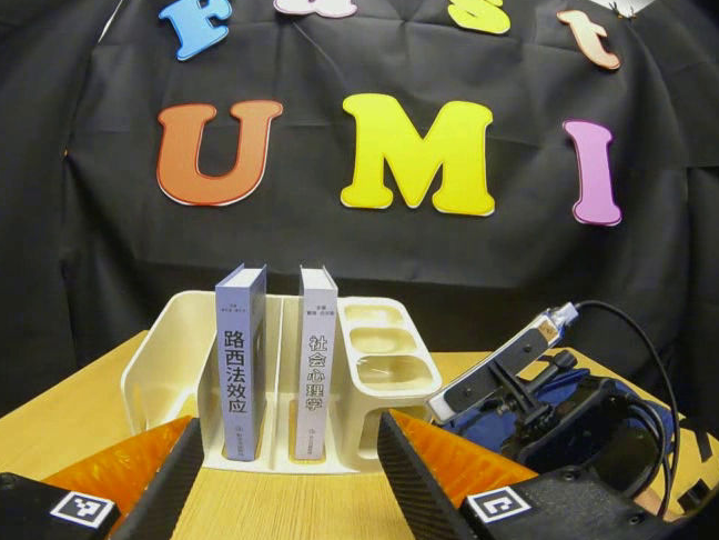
Operator: Distance of pixel (300, 256) from camera < 300 millimetres?
Robot: no
Operator: Can you tell how far pixel (542, 182) is from the camera?
Robot: 711 millimetres
Operator: Along the camera's optical axis, how much farther is pixel (326, 189) than pixel (326, 317)?
Robot: 400 millimetres
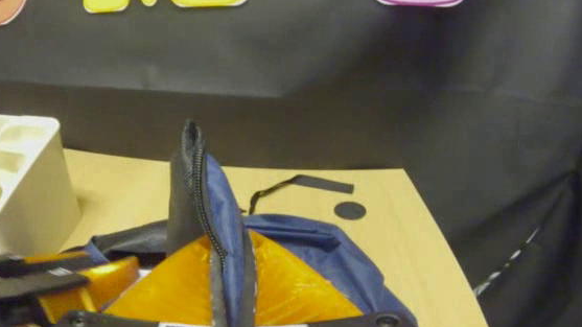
Operator: Distance of pixel (442, 110) from camera < 1000 millimetres?
Robot: yes
Operator: Can you tell how far the bookshelf located at (16, 176) is from the camera?
Robot: 314 millimetres
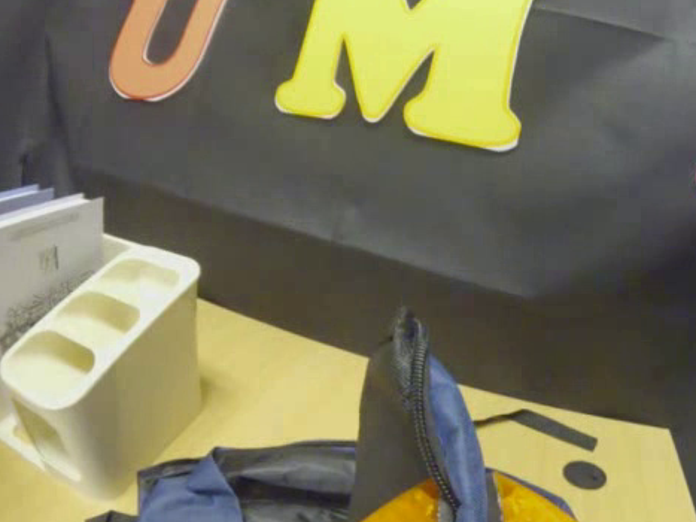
Operator: Distance of the schoolbag located at (221, 512) from camera < 200 millimetres?
Robot: no
Operator: Can you tell how far the bookshelf located at (109, 392) is from the camera?
Robot: 363 millimetres
